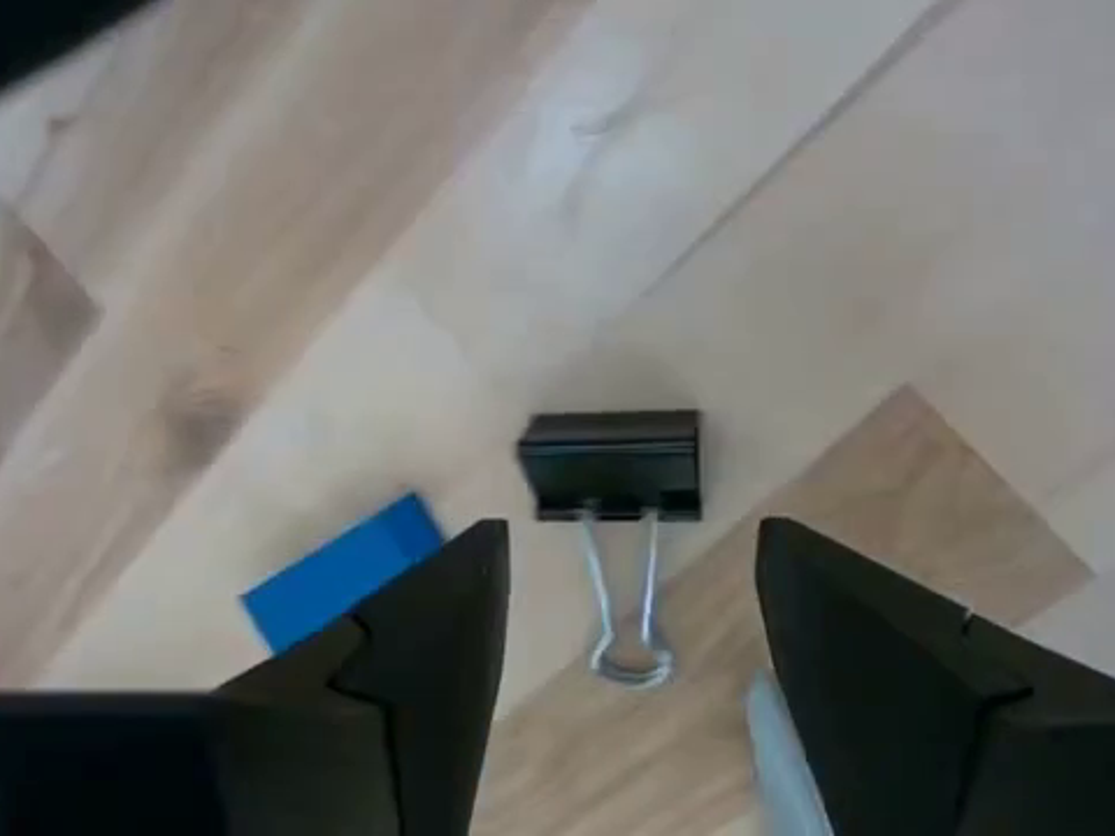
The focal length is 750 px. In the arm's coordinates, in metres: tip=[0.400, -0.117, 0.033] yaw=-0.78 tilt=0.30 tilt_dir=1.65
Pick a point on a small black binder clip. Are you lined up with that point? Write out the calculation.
Small black binder clip: pixel (612, 472)
Spot straight below the gripper: (664, 500)
Gap right in the picture ≈ -0.010 m
Gap up in the picture ≈ 0.006 m
Picture right, in the arm's axes = (cos(yaw), sin(yaw)) = (cos(-0.78), sin(-0.78)) = (0.711, -0.703)
Picture up, in the arm's axes = (-sin(yaw), cos(yaw)) = (0.703, 0.711)
Move = gap right * picture right + gap up * picture up = -0.010 * (0.711, -0.703) + 0.006 * (0.703, 0.711) = (-0.003, 0.011) m
Goal = tip + move = (0.400, -0.117) + (-0.003, 0.011) = (0.397, -0.106) m
Length of the move = sqrt((-0.003)^2 + 0.011^2) = 0.011 m
Lined up (within 0.02 m)? 0.011 < 0.02, so yes
